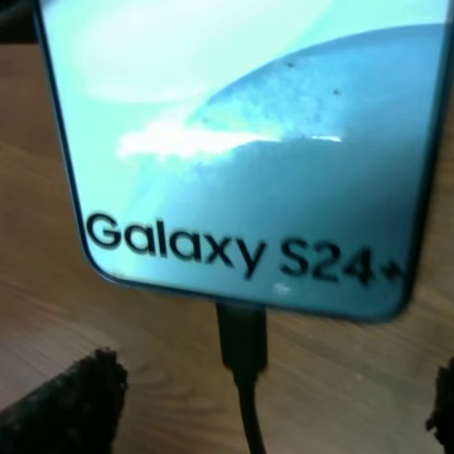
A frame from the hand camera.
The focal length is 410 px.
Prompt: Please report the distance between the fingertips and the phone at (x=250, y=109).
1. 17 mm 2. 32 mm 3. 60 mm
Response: 3

